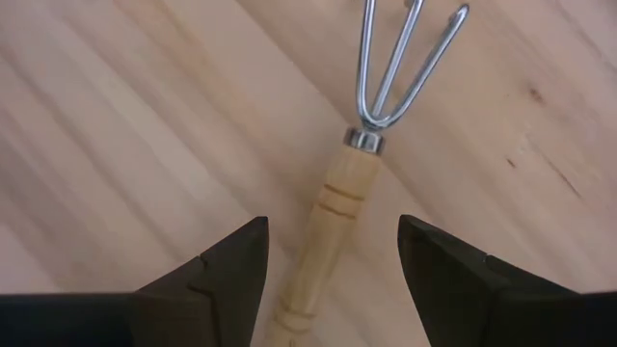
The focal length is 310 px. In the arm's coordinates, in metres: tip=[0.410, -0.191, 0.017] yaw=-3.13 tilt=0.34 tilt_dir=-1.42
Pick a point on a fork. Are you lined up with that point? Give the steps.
Fork: at (338, 194)
Spot straight below the gripper: (335, 226)
Offset right in the picture ≈ 0.001 m
Offset up in the picture ≈ 0.011 m
Picture right, in the arm's axes = (cos(yaw), sin(yaw)) = (cos(-3.13), sin(-3.13)) = (-1.000, -0.012)
Picture up, in the arm's axes = (-sin(yaw), cos(yaw)) = (0.012, -1.000)
Move = offset right × picture right + offset up × picture up = 0.001 × (-1.000, -0.012) + 0.011 × (0.012, -1.000) = (-0.001, -0.011) m
Goal = tip + move = (0.410, -0.191) + (-0.001, -0.011) = (0.409, -0.202) m
Length of the move = √((-0.001)² + (-0.011)²) = 0.011 m
Lined up (within 0.02 m)? 0.011 < 0.02, so yes
